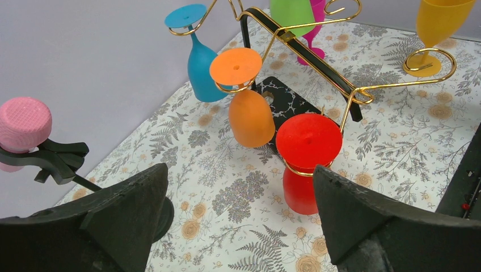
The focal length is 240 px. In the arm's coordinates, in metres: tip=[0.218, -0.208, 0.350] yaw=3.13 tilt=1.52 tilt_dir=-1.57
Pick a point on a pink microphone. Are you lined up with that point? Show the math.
Pink microphone: at (25, 115)
Spot straight below the gripper: (296, 266)
Offset right in the picture ~ -0.201 m
Offset up in the picture ~ 0.078 m
Picture right, in the arm's axes = (cos(yaw), sin(yaw)) = (cos(3.13), sin(3.13)) = (-1.000, 0.012)
Picture up, in the arm's axes = (-sin(yaw), cos(yaw)) = (-0.012, -1.000)
Move = offset right * picture right + offset up * picture up = -0.201 * (-1.000, 0.012) + 0.078 * (-0.012, -1.000) = (0.200, -0.080) m
Target = tip + move = (0.218, -0.208) + (0.200, -0.080) = (0.418, -0.288) m
Distance to move = sqrt(0.200**2 + (-0.080)**2) = 0.215 m
Lined up (within 0.02 m)? 0.215 >= 0.02, so no
